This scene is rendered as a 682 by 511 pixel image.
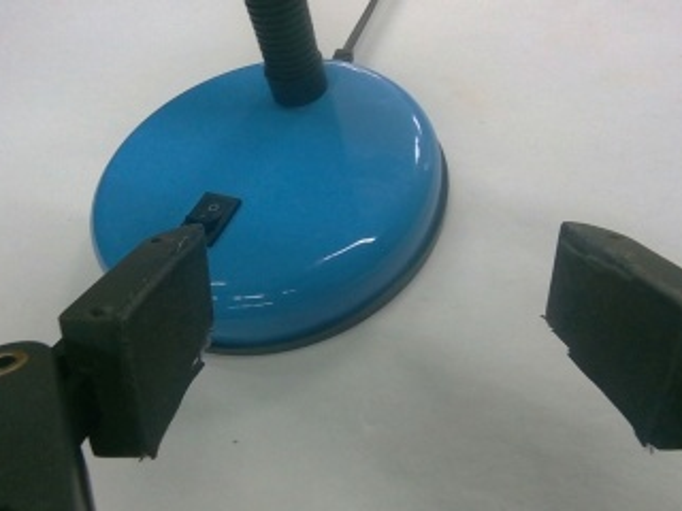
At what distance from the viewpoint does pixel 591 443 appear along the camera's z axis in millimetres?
122

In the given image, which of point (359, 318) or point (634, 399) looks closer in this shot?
point (634, 399)

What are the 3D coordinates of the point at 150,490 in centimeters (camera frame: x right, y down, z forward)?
(-5.5, 6.7, 13.3)

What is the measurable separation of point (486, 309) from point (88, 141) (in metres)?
0.213

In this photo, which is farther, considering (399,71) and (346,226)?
(399,71)

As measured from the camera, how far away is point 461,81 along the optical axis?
0.222m

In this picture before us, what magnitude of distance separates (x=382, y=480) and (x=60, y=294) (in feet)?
0.461

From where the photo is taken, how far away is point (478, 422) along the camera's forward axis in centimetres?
13.0

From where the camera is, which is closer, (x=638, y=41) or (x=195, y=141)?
(x=195, y=141)

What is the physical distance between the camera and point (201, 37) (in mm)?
286

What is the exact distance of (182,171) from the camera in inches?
6.92

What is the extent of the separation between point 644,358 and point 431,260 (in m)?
0.093

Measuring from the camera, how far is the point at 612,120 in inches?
7.55

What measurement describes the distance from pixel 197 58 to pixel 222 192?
0.479ft

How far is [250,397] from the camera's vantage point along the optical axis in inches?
5.71

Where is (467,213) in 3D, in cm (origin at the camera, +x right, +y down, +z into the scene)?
(4.8, -1.6, 17.4)

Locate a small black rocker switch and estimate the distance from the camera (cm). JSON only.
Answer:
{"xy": [214, 213], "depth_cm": 15.8}

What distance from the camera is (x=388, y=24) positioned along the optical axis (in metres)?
0.262
